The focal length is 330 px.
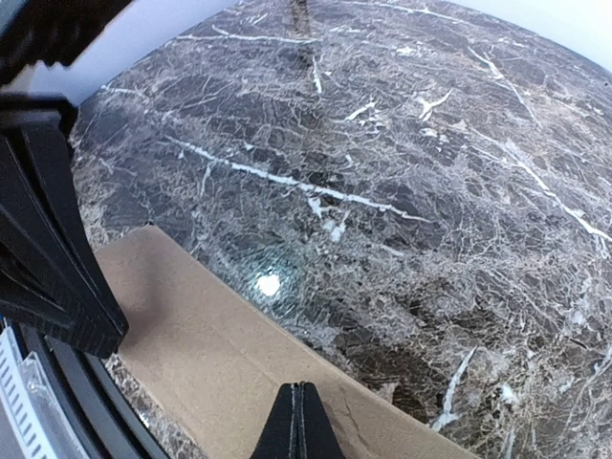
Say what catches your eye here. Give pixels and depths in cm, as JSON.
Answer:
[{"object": "bench", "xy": [382, 144], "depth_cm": 27.5}, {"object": "paper box", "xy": [221, 363], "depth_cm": 10.3}]

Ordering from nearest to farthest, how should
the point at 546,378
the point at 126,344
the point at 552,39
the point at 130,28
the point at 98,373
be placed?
the point at 126,344 < the point at 546,378 < the point at 98,373 < the point at 552,39 < the point at 130,28

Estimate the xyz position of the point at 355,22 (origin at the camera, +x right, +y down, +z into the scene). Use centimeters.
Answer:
(8.7, -31.1, 41.9)

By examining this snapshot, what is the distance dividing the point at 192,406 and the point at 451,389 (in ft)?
0.50

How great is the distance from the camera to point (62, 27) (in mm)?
61

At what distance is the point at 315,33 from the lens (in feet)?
1.35

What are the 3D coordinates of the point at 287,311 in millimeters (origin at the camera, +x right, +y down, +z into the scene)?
(-6, 53, 211)

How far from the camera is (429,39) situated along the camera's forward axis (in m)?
0.37

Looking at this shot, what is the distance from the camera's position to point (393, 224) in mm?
232

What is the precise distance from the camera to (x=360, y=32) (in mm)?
398

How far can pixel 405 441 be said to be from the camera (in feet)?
0.28

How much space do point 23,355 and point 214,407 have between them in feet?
0.85

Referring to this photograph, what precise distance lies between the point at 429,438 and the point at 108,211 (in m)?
0.32

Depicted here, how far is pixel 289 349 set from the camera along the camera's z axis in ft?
0.35

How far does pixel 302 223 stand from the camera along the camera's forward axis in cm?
24.5

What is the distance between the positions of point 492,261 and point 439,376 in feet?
0.30

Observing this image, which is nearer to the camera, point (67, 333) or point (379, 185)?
point (67, 333)

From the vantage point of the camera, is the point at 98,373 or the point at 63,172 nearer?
the point at 63,172
